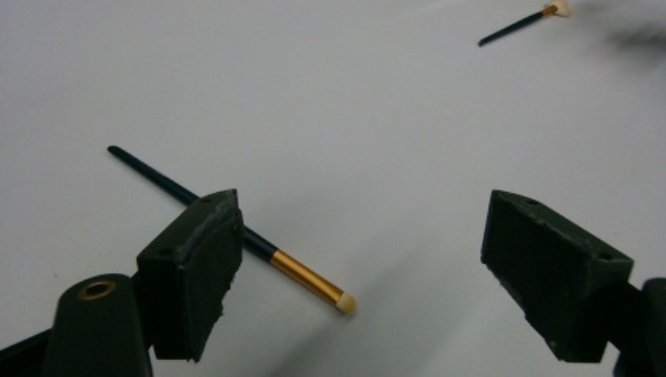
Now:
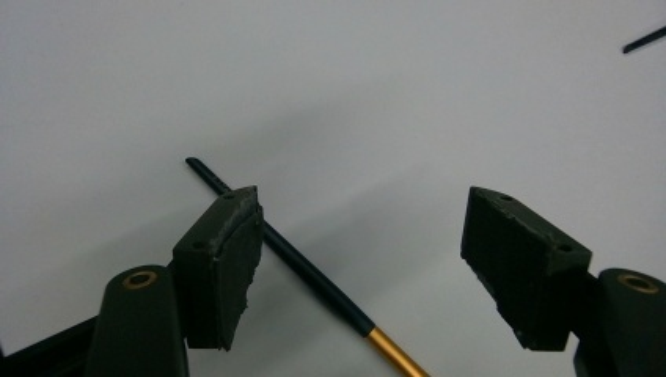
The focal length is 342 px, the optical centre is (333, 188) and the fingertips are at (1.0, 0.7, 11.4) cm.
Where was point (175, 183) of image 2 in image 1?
[98, 168]
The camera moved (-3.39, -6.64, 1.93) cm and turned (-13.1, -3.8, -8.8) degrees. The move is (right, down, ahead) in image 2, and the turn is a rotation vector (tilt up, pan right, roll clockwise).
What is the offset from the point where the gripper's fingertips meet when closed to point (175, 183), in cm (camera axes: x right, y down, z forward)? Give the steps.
Same point in image 1: (98, 168)
Lens distortion: small
Corrected for the turn = (98, 168) rotated by (13.1, 3.8, 8.8) degrees = (131, 55)
Parallax in y = 55 - 183 = -128 px
Pixels from centre = 55 - 188 = -133 px
Depth = (focal length * move down - pixels from centre * move ahead) / parallax = (342 * (-6.64) - (-133) * 1.93) / (-128) = (-2270.88 - (-256.69)) / (-128) = -2014.19 / (-128) = 15.7 cm
Right of the camera = (x - centre x) * depth / focal length = (175 - 333) * 15.7 / 342 = -7.3 cm
Down from the camera = (y - centre y) * depth / focal length = (183 - 188) * 15.7 / 342 = -0.2 cm
From the fingertips = (right, down, depth) - fingertips = (-7.3, -0.2, 15.7) - (1.0, 0.7, 11.4) = (-8.3, -0.9, 4.3) cm
Is that point where the fingertips would close? no
